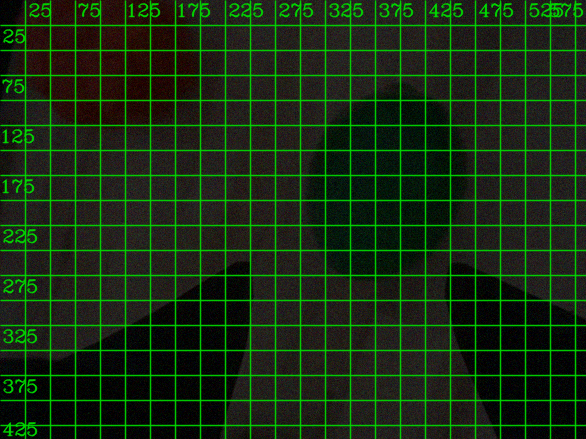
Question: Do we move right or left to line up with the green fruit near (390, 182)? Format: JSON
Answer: {"value": "right"}

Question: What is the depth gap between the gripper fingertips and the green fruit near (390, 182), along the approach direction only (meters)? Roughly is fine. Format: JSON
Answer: {"value_m": 0.06}

